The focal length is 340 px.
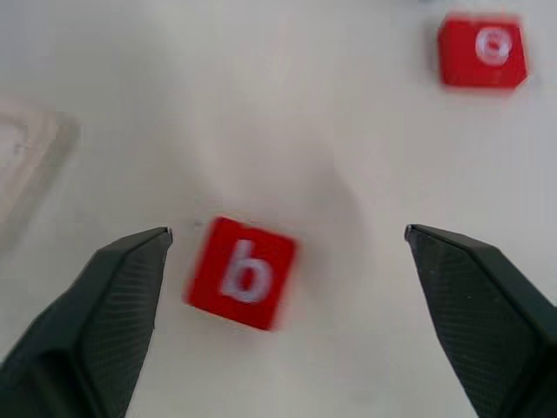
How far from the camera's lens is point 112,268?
6.9 cm

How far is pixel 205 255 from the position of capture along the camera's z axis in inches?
4.67

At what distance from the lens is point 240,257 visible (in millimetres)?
118

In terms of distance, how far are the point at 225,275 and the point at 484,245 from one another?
0.250 ft

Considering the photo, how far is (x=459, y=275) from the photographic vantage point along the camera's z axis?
0.07m

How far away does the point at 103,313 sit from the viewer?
0.06 metres

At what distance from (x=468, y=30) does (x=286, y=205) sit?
0.11m

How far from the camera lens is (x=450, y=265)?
0.08 metres

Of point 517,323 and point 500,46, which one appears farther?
point 500,46

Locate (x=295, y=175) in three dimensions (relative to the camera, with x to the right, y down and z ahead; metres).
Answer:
(0.009, -0.014, 0.145)

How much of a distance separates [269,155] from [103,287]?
0.322 feet

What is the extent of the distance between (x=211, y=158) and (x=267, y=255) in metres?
0.06

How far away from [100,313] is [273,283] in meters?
0.06

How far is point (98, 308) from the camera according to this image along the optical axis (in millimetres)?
60

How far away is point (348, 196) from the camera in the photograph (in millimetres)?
141

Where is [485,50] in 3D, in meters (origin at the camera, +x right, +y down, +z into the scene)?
(0.090, -0.068, 0.145)

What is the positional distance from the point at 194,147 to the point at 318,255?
7.2 centimetres

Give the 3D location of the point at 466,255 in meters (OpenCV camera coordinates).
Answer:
(0.041, 0.010, 0.072)

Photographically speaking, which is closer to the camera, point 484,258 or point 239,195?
point 484,258

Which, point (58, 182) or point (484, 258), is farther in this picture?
point (58, 182)

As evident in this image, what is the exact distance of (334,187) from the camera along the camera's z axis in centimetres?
14.2
